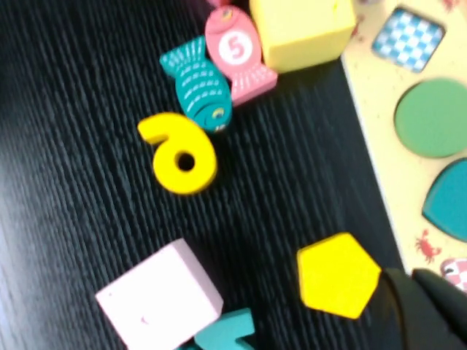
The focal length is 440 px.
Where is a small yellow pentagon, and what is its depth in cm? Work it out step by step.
Position in the image: (338, 273)
Edge pixels: (326, 311), (346, 233)
Span in the image = √((346 − 326)² + (311 − 233)²) = 81 px
True span ≈ 3.4 cm
Depth = focal length × true span ÷ span in the image = 440 × 3.4 ÷ 81 = 18.5 cm
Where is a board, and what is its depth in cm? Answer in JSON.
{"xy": [406, 174], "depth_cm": 18.5}
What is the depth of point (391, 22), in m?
0.197
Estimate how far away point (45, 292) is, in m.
0.197
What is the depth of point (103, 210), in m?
0.199
